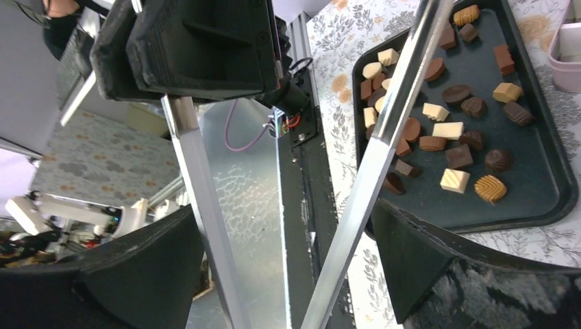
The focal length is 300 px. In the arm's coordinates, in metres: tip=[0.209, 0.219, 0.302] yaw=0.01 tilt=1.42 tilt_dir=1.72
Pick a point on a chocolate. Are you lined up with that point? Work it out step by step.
Chocolate: at (499, 160)
Where the gripper would land if lowered vertically: (291, 204)
Gap right in the image ≈ 0.068 m
Gap up in the image ≈ 0.113 m
Image right, in the arm's axes = (cos(yaw), sin(yaw)) = (cos(0.01), sin(0.01)) = (1.000, 0.010)
Image up, in the arm's axes = (-sin(yaw), cos(yaw)) = (-0.010, 1.000)
Move = gap right × image right + gap up × image up = 0.068 × (1.000, 0.010) + 0.113 × (-0.010, 1.000) = (0.067, 0.114) m
Goal = tip + move = (0.209, 0.219) + (0.067, 0.114) = (0.276, 0.333) m
Length of the move = √(0.067² + 0.114²) = 0.132 m
Lined up (within 0.02 m)? 0.132 ≥ 0.02, so no
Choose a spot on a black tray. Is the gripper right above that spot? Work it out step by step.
Black tray: at (539, 200)
Where the gripper would land if lowered vertically: (291, 204)
Gap right in the image ≈ 0.089 m
Gap up in the image ≈ 0.063 m
Image right, in the arm's axes = (cos(yaw), sin(yaw)) = (cos(0.01), sin(0.01)) = (1.000, 0.010)
Image up, in the arm's axes = (-sin(yaw), cos(yaw)) = (-0.010, 1.000)
Move = gap right × image right + gap up × image up = 0.089 × (1.000, 0.010) + 0.063 × (-0.010, 1.000) = (0.088, 0.064) m
Goal = tip + move = (0.209, 0.219) + (0.088, 0.064) = (0.297, 0.283) m
Length of the move = √(0.088² + 0.064²) = 0.109 m
Lined up (within 0.02 m)? 0.109 ≥ 0.02, so no
